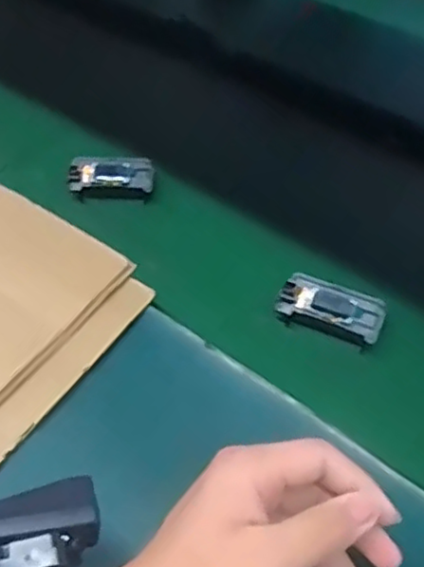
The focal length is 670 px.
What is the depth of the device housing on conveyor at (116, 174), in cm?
57.2
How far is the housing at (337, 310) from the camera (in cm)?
47.3
